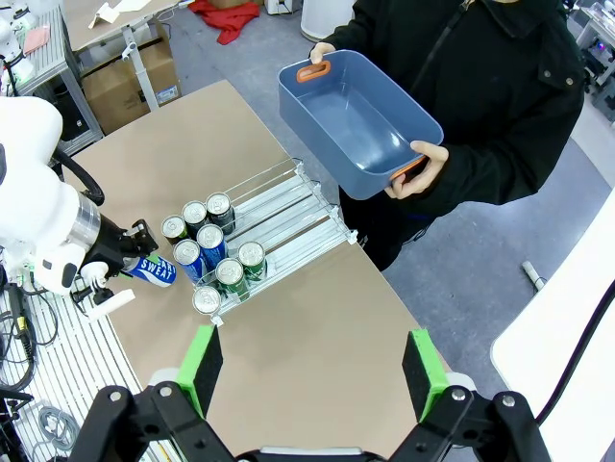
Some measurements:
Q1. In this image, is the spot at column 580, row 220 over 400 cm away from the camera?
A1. No.

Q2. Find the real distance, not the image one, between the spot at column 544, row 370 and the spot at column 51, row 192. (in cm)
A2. 106.5 cm.

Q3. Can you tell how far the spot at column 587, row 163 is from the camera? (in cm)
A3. 226.2 cm.

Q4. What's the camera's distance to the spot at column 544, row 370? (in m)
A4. 0.710 m.

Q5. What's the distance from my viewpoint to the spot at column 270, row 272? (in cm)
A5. 76.9 cm.

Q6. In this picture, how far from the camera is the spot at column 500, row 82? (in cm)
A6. 50.5 cm.

